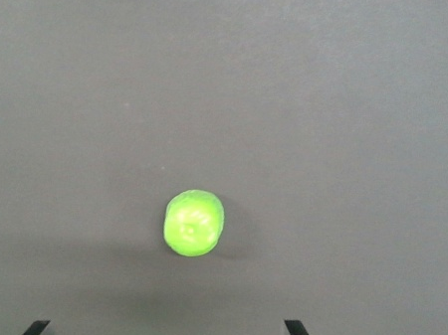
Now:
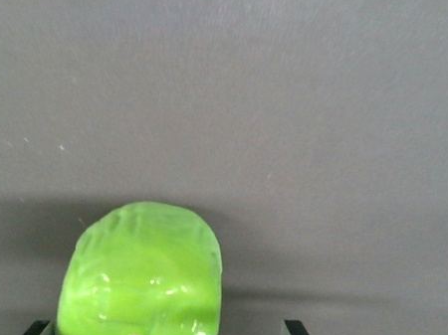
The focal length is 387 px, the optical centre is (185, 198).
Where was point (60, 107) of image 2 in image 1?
[159, 158]
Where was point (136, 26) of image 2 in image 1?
[189, 129]
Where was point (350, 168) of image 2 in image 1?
[274, 185]
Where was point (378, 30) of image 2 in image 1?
[282, 132]
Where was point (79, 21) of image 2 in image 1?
[168, 127]
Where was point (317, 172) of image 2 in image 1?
[260, 186]
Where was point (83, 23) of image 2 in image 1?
[170, 128]
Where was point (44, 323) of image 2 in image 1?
on the gripper
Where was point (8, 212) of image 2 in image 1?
[135, 198]
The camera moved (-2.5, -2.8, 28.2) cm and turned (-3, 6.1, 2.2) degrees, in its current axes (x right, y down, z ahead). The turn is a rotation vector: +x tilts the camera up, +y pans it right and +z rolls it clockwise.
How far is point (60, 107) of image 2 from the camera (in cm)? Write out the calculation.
In image 1: (159, 158)
Lens distortion: small
Corrected for the turn = (159, 158) rotated by (3, -6.1, -2.2) degrees = (115, 139)
Parallax in x = 115 - 60 = 55 px
Pixels from centre = 115 - 185 = -70 px
Depth = (focal length × move right - pixels from centre × move ahead) / parallax = (387 × (-2.5) - (-70) × 28.2) / 55 = (-967.5 - (-1974)) / 55 = 1006.5 / 55 = 18.3 cm
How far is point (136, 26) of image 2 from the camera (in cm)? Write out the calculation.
In image 1: (189, 129)
Lens distortion: small
Corrected for the turn = (189, 129) rotated by (3, -6.1, -2.2) degrees = (144, 108)
Parallax in y = 108 - 26 = 82 px
Pixels from centre = 108 - 198 = -90 px
Depth = (focal length × move down - pixels from centre × move ahead) / parallax = (387 × (-2.8) - (-90) × 28.2) / 82 = (-1083.6 - (-2538)) / 82 = 1454.4 / 82 = 17.7 cm
